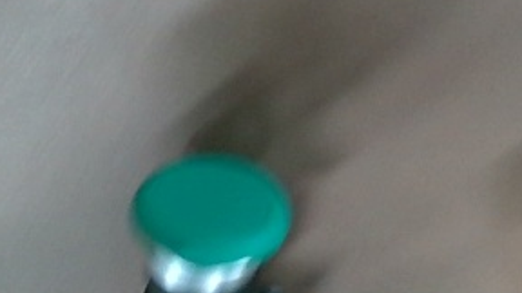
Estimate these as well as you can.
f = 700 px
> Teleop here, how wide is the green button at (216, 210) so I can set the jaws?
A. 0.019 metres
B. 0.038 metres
B
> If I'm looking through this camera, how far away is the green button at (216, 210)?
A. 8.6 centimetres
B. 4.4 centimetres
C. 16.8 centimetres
C
